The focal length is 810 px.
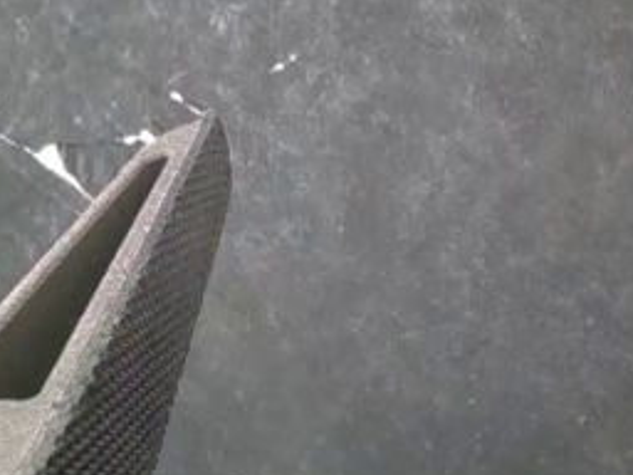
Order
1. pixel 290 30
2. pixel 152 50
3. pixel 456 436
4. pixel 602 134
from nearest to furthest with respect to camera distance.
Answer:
pixel 602 134 → pixel 456 436 → pixel 290 30 → pixel 152 50

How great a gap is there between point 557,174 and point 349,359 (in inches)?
3.55

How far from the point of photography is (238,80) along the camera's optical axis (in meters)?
0.285

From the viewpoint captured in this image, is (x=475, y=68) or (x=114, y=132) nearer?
(x=475, y=68)

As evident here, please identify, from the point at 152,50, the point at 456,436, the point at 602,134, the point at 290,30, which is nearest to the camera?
the point at 602,134

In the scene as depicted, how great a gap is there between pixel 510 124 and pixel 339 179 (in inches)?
2.35

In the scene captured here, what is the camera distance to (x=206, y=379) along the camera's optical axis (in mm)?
290

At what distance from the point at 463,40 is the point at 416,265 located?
0.073m

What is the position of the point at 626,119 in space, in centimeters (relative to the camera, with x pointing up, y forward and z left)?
(3.5, 22.6, -9.2)

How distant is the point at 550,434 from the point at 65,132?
0.206m

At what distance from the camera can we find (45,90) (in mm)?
321

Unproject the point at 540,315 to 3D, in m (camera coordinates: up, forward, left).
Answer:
(-0.024, 0.238, -0.068)

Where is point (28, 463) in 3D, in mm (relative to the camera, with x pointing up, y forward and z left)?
(-20, 79, 25)

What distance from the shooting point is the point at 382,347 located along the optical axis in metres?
0.261

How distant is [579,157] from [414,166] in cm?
5.3

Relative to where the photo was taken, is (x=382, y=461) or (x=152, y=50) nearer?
(x=382, y=461)

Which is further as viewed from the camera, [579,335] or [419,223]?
[419,223]

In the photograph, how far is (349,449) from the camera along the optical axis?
26.6cm

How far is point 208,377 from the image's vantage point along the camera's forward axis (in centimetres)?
29.0

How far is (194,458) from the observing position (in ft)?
0.958

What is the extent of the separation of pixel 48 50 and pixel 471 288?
187 millimetres

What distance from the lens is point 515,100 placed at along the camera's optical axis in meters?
0.241

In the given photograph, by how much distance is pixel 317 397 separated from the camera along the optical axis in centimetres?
27.1
